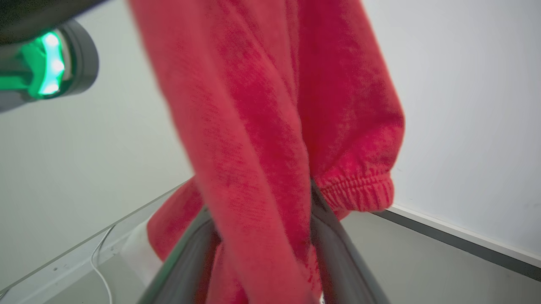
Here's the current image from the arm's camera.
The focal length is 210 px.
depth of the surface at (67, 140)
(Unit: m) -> Roughly 0.511 meters
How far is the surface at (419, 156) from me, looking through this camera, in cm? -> Roughly 54.5 centimeters
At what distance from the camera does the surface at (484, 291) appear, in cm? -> Roughly 44.8 centimeters
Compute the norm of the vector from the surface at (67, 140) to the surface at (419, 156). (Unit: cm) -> Roughly 91.5 centimeters
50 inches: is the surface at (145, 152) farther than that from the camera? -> No
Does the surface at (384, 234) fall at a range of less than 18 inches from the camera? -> No
